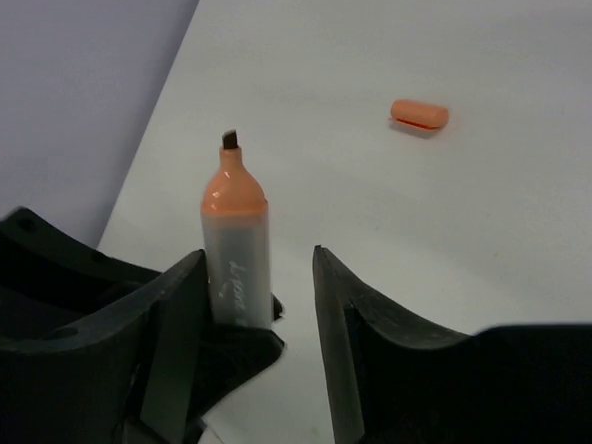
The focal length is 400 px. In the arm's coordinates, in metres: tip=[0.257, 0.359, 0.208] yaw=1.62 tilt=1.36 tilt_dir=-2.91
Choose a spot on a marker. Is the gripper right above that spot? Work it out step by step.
Marker: at (235, 254)
Where the gripper would land: (260, 257)
Offset right in the picture: about -0.001 m
Offset up in the picture: about -0.001 m
Picture right, in the arm's axes = (cos(yaw), sin(yaw)) = (cos(1.62), sin(1.62)) = (-0.049, 0.999)
Picture up, in the arm's axes = (-sin(yaw), cos(yaw)) = (-0.999, -0.049)
Move = offset right * picture right + offset up * picture up = -0.001 * (-0.049, 0.999) + (-0.001) * (-0.999, -0.049) = (0.001, -0.001) m
Goal = tip + move = (0.257, 0.359) + (0.001, -0.001) = (0.258, 0.358) m
Distance to move = sqrt(0.001^2 + (-0.001)^2) = 0.001 m
Lined up (within 0.02 m)? 0.001 < 0.02, so yes
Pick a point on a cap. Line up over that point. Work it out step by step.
Cap: at (419, 114)
Where the gripper would land: (260, 257)
Offset right in the picture: about 0.021 m
Offset up in the picture: about 0.143 m
Picture right, in the arm's axes = (cos(yaw), sin(yaw)) = (cos(1.62), sin(1.62)) = (-0.049, 0.999)
Picture up, in the arm's axes = (-sin(yaw), cos(yaw)) = (-0.999, -0.049)
Move = offset right * picture right + offset up * picture up = 0.021 * (-0.049, 0.999) + 0.143 * (-0.999, -0.049) = (-0.144, 0.014) m
Goal = tip + move = (0.257, 0.359) + (-0.144, 0.014) = (0.113, 0.373) m
Distance to move = sqrt((-0.144)^2 + 0.014^2) = 0.145 m
Lined up before moving (within 0.02 m)? 0.145 >= 0.02, so no
